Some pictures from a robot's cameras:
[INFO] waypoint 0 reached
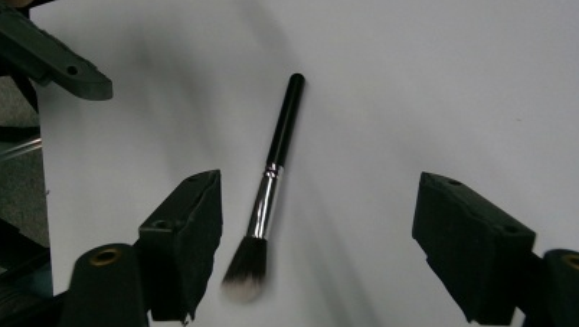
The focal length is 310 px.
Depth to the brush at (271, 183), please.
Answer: 7.4 inches
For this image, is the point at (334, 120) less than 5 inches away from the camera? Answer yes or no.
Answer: no
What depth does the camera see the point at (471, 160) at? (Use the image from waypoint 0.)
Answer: 7.5 inches
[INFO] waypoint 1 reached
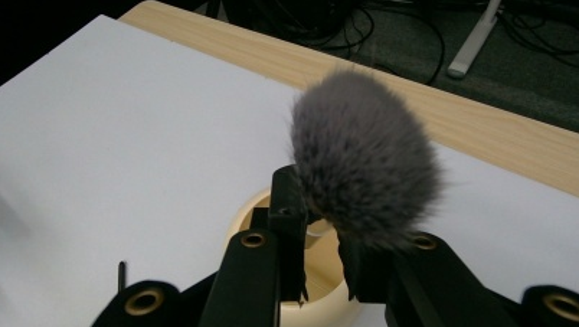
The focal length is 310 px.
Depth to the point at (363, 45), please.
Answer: 57.1 inches
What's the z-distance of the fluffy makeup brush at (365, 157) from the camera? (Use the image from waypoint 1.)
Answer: 2.5 inches
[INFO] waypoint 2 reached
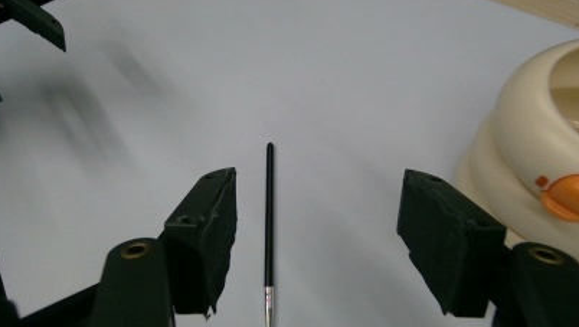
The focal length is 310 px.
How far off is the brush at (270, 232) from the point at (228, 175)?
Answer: 5.2 inches
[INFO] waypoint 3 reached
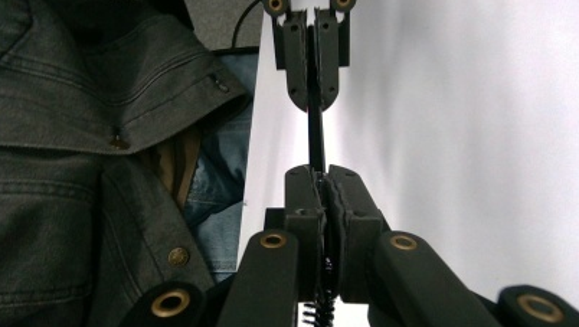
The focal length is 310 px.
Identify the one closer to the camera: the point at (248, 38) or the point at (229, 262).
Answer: the point at (229, 262)
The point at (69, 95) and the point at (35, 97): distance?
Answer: 1.0 inches
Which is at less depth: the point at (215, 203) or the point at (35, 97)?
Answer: the point at (35, 97)
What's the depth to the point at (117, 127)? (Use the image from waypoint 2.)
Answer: 11.9 inches
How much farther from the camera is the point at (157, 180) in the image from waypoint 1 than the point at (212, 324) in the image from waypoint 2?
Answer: 6.8 inches
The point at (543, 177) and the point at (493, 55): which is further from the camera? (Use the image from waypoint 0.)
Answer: the point at (493, 55)
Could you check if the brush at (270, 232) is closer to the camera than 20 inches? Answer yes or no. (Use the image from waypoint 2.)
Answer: yes
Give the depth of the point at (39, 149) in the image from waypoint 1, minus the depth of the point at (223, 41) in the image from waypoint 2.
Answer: 3.0 inches
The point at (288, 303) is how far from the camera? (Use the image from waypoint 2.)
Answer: 7.6 inches
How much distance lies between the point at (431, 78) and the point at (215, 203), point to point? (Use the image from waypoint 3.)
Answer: 9.0 inches
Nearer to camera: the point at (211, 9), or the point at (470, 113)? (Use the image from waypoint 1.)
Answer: the point at (470, 113)
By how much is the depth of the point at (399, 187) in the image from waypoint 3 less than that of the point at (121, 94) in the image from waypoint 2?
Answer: 5.1 inches
